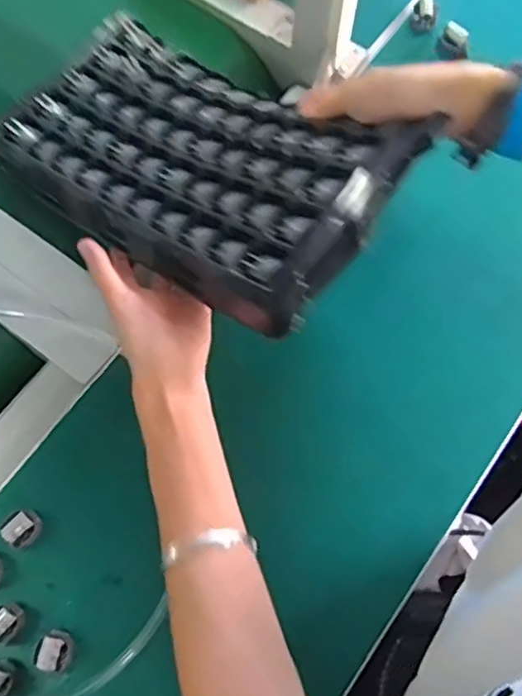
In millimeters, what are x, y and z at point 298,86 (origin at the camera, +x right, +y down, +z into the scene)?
(38, -266, 657)

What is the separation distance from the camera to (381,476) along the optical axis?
1.894 feet

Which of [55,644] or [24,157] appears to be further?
[24,157]

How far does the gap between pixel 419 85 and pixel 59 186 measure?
0.301m

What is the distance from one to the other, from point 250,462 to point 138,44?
41.6 centimetres

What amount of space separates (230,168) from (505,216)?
0.219 metres

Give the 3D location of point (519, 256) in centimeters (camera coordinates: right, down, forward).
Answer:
(20.8, -7.3, 51.6)

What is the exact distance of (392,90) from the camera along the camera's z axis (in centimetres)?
47.2

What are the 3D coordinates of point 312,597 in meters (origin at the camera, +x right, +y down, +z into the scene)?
(0.046, 0.223, 0.548)

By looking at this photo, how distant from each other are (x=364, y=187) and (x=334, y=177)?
0.025 meters

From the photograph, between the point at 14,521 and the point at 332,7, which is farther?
the point at 332,7

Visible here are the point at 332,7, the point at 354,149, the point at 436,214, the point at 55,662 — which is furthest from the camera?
the point at 332,7

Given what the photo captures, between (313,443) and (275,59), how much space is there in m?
0.403

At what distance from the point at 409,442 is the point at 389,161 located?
25.4cm

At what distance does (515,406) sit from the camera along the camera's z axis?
0.557m

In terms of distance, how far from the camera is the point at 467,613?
417 millimetres

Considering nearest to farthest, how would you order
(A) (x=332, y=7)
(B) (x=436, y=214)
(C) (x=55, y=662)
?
1. (C) (x=55, y=662)
2. (B) (x=436, y=214)
3. (A) (x=332, y=7)

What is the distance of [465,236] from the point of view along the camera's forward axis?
52.0 cm

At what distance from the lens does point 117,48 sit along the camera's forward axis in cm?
61.5

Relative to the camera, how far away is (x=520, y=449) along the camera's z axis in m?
0.749

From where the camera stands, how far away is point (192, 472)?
0.410 metres

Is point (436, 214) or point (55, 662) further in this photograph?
point (436, 214)

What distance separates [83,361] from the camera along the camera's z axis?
52.6 cm
